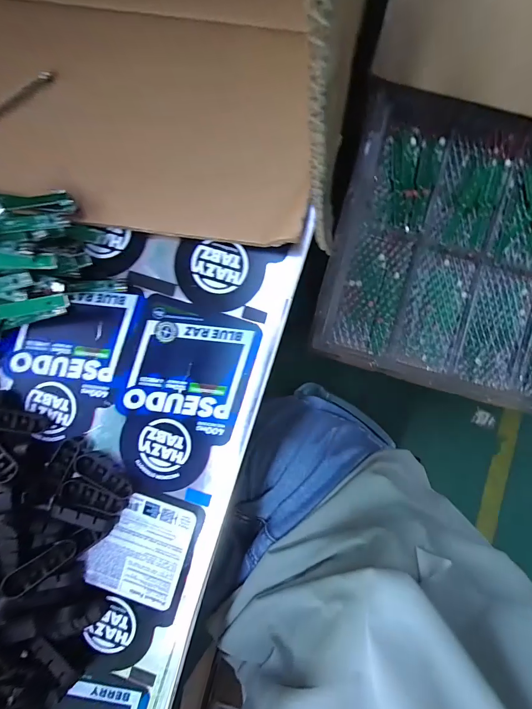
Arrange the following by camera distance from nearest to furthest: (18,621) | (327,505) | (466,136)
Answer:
(18,621) < (327,505) < (466,136)

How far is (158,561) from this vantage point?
0.264 meters

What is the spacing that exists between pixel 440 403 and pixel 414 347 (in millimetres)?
667

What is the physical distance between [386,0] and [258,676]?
867mm

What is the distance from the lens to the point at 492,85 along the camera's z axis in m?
0.502

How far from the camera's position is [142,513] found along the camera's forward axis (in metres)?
0.271

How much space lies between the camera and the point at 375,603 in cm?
28.0

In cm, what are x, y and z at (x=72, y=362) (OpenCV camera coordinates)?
(-14.9, 0.9, 28.7)

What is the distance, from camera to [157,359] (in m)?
0.278

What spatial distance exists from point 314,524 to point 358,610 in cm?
10.4

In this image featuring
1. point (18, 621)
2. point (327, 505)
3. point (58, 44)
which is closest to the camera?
point (18, 621)

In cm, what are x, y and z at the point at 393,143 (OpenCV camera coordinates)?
(20.5, -32.7, 56.0)

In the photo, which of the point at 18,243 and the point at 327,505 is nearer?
the point at 18,243

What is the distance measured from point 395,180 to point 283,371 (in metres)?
0.630

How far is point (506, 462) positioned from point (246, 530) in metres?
0.883

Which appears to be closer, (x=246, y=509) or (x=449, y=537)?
(x=449, y=537)

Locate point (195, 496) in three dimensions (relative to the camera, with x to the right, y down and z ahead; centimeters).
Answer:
(-5.2, 11.0, 26.2)

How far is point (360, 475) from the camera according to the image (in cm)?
41.0

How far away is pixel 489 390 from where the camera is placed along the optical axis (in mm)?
536

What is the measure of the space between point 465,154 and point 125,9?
19.13 inches

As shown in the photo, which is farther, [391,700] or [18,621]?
[18,621]

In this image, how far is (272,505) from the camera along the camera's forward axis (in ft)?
1.378

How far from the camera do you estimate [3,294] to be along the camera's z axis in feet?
0.893
